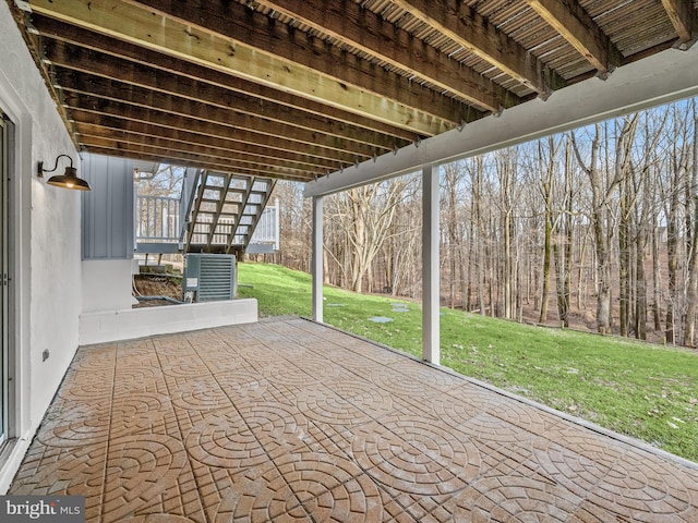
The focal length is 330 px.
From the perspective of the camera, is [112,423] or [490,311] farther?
[490,311]

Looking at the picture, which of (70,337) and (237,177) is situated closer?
(70,337)

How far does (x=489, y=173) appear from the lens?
1065cm

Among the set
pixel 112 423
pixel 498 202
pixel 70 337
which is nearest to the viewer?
pixel 112 423

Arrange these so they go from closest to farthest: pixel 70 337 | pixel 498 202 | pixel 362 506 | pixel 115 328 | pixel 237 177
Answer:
pixel 362 506
pixel 70 337
pixel 115 328
pixel 237 177
pixel 498 202

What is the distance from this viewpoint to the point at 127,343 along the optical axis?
4.66m

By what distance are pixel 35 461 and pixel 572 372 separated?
5807 mm

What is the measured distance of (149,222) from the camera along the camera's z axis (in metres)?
6.93

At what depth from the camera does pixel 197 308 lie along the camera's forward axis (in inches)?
218

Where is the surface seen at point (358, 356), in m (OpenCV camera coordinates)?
(0.12, 1.22, 4.18)

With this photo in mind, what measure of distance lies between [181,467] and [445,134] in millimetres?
3854

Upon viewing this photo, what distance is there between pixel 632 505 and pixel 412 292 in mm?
13280

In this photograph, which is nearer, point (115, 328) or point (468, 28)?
point (468, 28)

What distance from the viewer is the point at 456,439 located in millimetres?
2336

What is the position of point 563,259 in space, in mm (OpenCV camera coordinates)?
(5796, -44, 8812)

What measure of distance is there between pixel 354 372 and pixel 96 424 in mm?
2312

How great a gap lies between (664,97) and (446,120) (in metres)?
1.68

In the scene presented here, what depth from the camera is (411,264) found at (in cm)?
1509

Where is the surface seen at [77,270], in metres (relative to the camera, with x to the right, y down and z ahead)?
(-3.62, 0.12, 4.35)

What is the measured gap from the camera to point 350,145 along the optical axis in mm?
4477

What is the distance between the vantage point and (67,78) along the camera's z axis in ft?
9.08

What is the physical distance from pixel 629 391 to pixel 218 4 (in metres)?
5.67

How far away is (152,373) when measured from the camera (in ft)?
11.6
